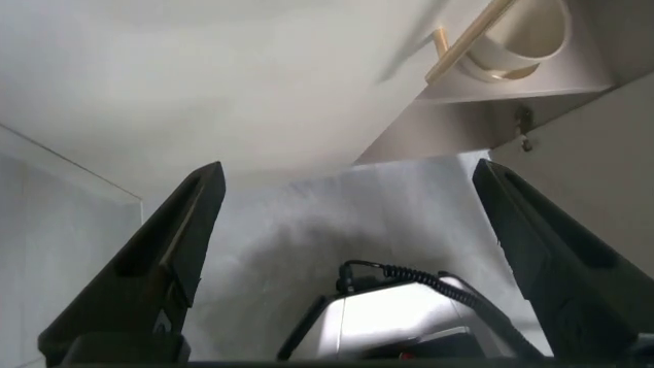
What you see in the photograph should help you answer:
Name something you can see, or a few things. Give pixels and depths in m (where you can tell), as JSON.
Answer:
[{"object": "gold handle", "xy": [467, 44]}, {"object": "bowl", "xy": [519, 40], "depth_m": 0.494}]

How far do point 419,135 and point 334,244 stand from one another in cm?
31.8

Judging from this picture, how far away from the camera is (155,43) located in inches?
8.26

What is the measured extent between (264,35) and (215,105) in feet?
0.35

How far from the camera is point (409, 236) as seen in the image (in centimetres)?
83.8

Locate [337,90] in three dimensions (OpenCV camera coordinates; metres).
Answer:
(0.010, -0.090, 0.325)

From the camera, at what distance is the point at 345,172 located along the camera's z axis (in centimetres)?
83.1

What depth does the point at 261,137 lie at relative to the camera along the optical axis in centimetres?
41.1

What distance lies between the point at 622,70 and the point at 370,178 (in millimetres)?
504

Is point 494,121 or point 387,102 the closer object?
point 387,102

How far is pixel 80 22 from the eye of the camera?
181 mm

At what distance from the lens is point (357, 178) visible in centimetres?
83.5

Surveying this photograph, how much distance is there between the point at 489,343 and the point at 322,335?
11.43 inches

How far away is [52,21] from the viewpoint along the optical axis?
0.580 feet

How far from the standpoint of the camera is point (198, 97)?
0.29 m

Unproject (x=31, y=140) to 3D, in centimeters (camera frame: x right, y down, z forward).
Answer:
(-26.9, -3.9, 30.5)

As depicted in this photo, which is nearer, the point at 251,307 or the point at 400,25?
the point at 400,25
